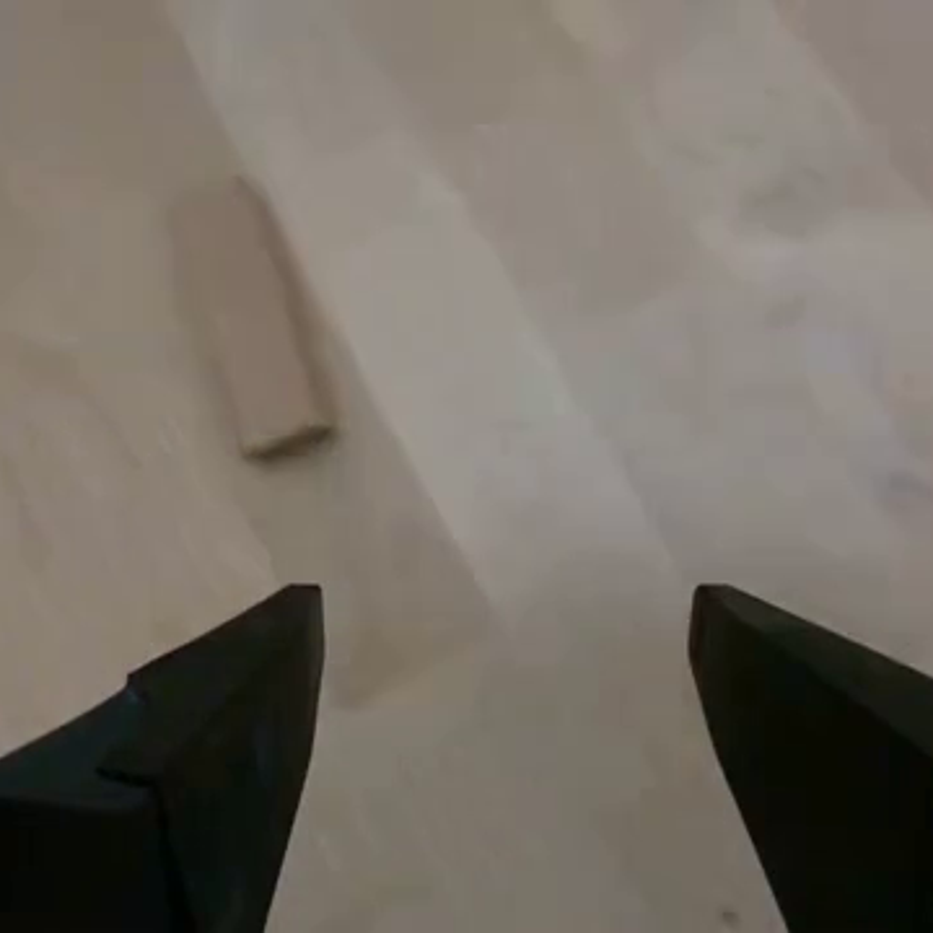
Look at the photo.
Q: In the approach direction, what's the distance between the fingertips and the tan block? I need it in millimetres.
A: Along the tool axis, the tan block sits beyond the tool tip by 136 millimetres.
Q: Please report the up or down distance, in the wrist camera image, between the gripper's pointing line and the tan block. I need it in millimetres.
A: In the wrist camera image, the vertical offset of the tan block from the gripper's pointing line is 12 millimetres up.
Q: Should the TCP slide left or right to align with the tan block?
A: To center on the tan block, the arm must translate left.
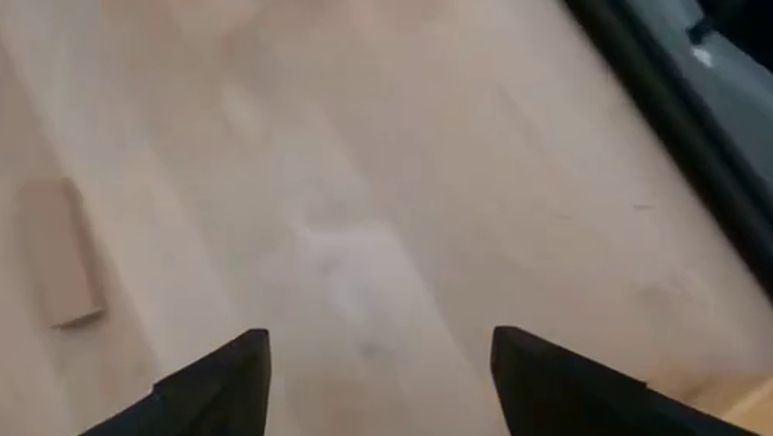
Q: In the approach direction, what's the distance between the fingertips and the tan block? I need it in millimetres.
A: Along the tool axis, the tan block sits beyond the tool tip by 153 millimetres.
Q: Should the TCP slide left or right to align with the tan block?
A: To center on the tan block, the arm must translate left.
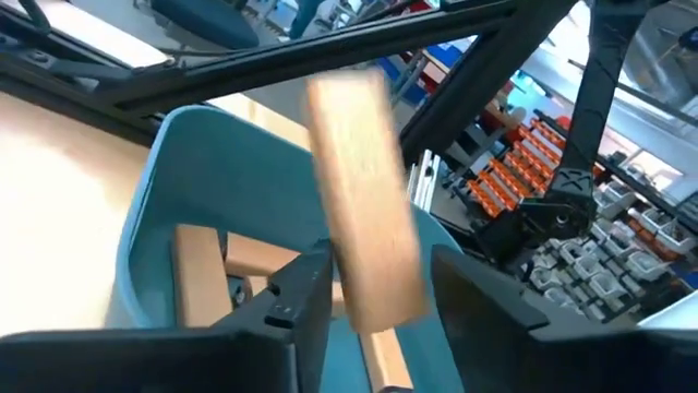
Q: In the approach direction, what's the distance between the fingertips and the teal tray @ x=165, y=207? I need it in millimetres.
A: Along the tool axis, the teal tray sits beyond the tool tip by 83 millimetres.
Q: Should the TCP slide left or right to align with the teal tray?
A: To center on the teal tray, the arm must translate left.
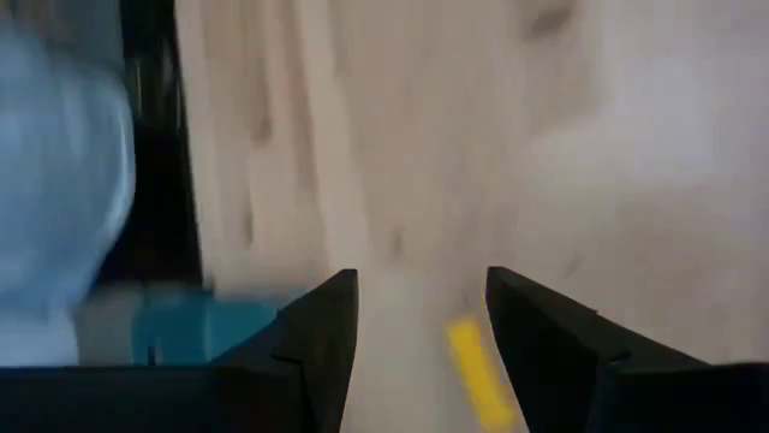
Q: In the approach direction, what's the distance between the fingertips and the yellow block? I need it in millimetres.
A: Along the tool axis, the yellow block sits beyond the tool tip by 118 millimetres.
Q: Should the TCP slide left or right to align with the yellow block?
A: To center on the yellow block, the arm must translate right.
